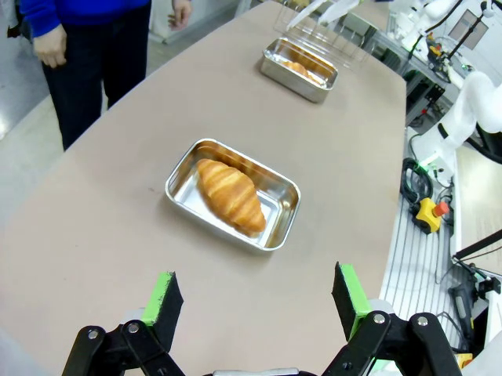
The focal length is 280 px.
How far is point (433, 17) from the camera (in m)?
1.27
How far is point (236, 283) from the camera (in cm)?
39.6
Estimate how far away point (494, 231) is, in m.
0.76
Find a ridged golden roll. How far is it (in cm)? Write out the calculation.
Location: (230, 194)
Opposite edges: (196, 172), (264, 218)
Apparent span = sqrt((264 - 196)^2 + (218 - 172)^2) = 82 px
True span: about 12.7 cm
Depth = focal length * true span / apparent span = 280 * 12.7 / 82 = 43.4 cm
